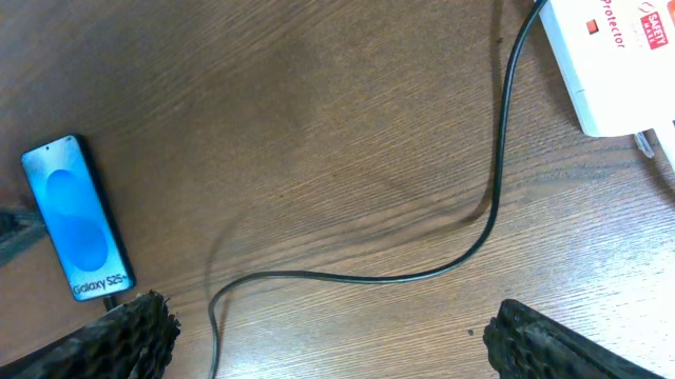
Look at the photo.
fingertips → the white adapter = 20.0 centimeters.
